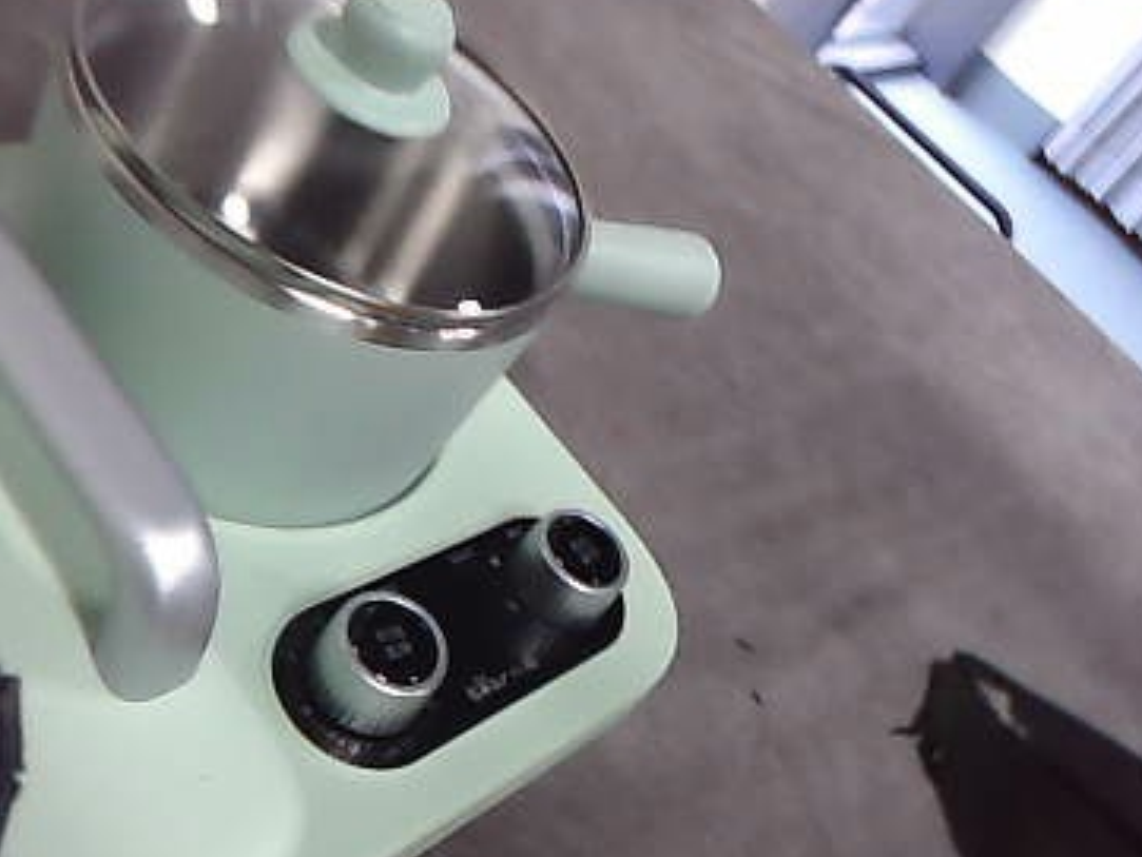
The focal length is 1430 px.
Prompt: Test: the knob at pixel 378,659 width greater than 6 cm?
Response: No

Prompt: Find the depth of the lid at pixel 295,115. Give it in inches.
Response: About 15.2 in.

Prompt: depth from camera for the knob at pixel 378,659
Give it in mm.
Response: Approximately 379 mm.

